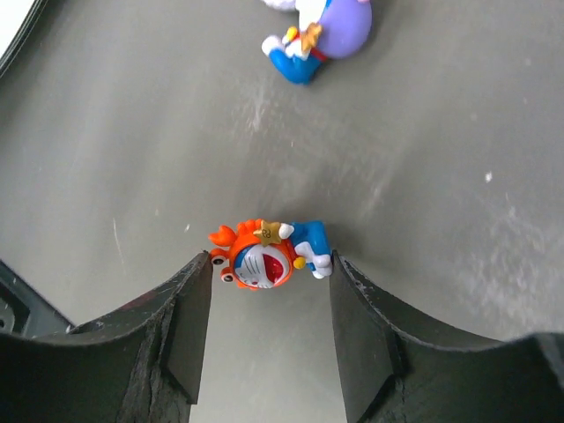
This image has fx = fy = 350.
Q: Left or right: where is the purple-headed toy @ (x=333, y=31) relative to the jaws?
(A) left
(B) right
A: B
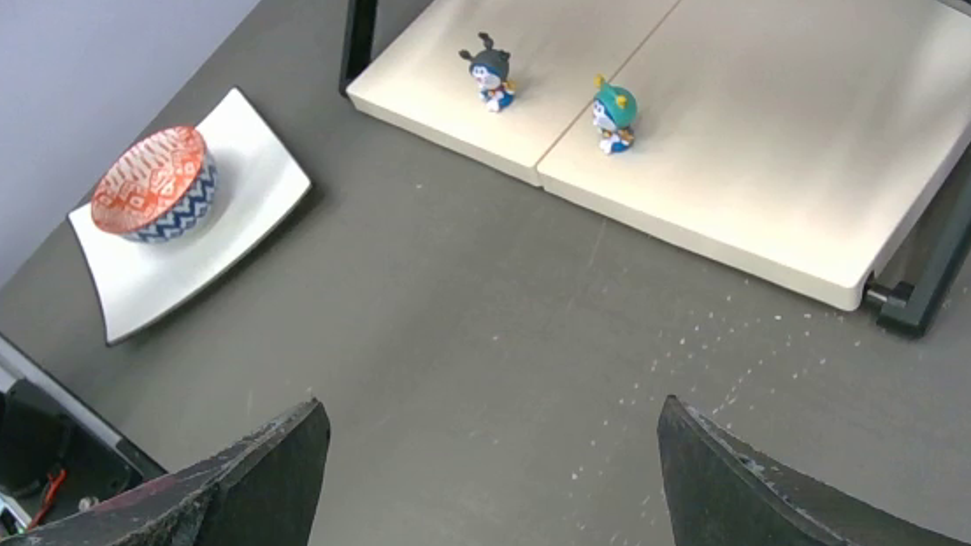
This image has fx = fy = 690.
Q: Left or right: where is the teal-headed toy @ (x=617, y=106) relative to the jaws?
(A) right
(B) left
A: A
